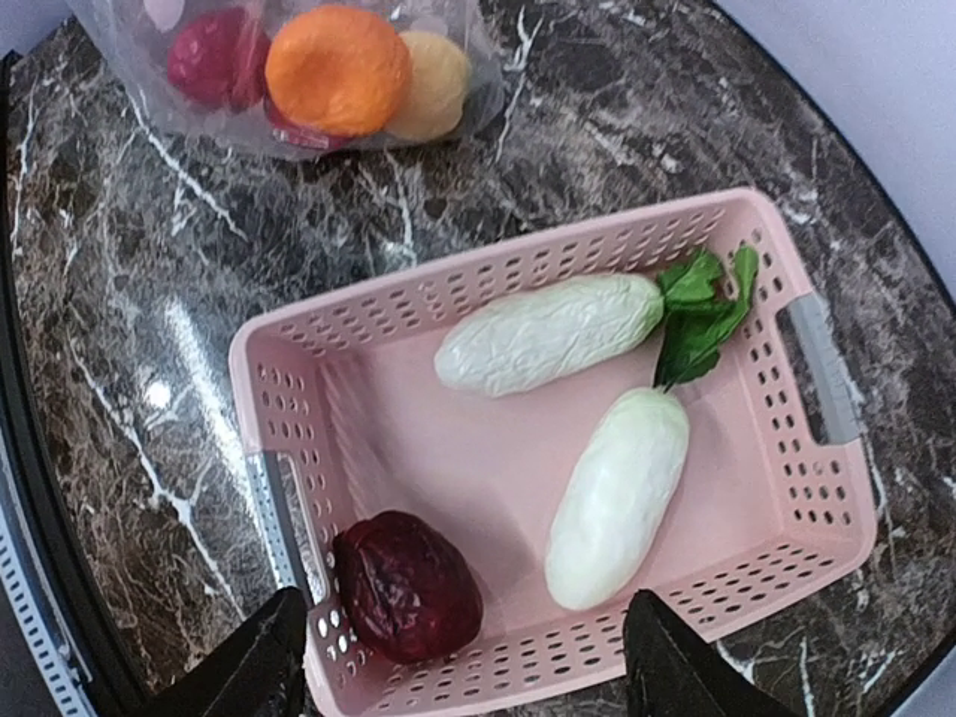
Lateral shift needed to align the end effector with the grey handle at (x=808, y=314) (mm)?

175 right

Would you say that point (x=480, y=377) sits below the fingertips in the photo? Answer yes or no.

no

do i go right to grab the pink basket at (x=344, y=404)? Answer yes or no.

no

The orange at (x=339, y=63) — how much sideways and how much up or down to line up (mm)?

66 left; 127 up

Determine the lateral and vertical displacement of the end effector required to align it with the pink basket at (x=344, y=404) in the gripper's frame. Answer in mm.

75 left; 71 down

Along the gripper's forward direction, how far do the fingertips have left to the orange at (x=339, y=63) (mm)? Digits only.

215

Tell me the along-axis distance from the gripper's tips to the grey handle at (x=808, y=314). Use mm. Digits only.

148

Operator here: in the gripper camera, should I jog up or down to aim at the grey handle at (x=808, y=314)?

up

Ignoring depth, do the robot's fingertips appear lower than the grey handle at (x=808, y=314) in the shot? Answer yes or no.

yes

